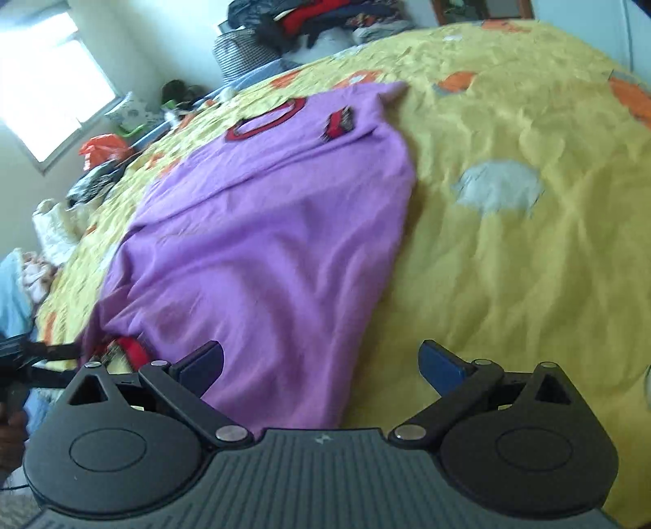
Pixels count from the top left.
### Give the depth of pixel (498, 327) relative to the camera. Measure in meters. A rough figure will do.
0.14 m.

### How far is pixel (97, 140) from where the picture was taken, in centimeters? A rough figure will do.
130 cm.

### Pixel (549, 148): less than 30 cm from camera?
Yes.

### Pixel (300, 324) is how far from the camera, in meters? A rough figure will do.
0.20 m.

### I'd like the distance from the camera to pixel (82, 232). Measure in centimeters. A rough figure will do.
74 cm.

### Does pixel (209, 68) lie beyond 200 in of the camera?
No.

